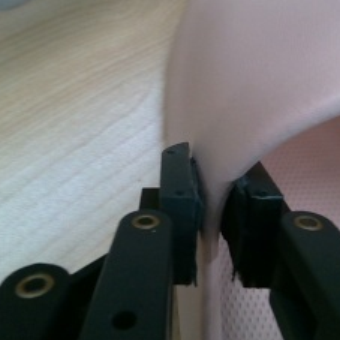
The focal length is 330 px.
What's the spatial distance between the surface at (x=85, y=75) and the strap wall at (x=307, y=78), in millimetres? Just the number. 101
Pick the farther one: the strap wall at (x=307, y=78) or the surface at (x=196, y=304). surface at (x=196, y=304)
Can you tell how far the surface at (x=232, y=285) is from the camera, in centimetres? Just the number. 12.1
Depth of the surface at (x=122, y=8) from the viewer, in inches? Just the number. 6.2
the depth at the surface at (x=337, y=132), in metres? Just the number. 0.156
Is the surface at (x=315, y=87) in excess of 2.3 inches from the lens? Yes.
